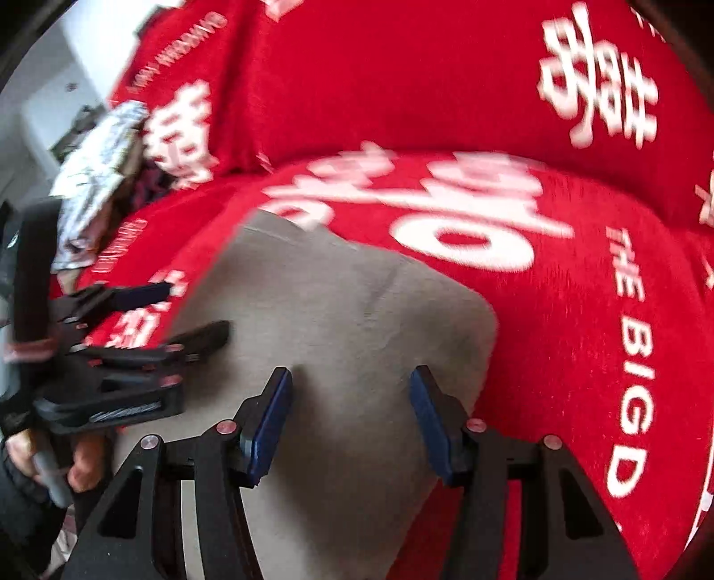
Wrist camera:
### How far apart are the surface at 242,445 and the surface at 312,406 in real space, point to point? (Unit: cm) Write numbers in words.
five centimetres

### Need depth of the surface at 336,115 from the camera. (Unit: cm) Write numbers in words.
thirty-four centimetres

### I want the one farther from the camera, the surface at 554,351 or the surface at 242,445.
the surface at 554,351

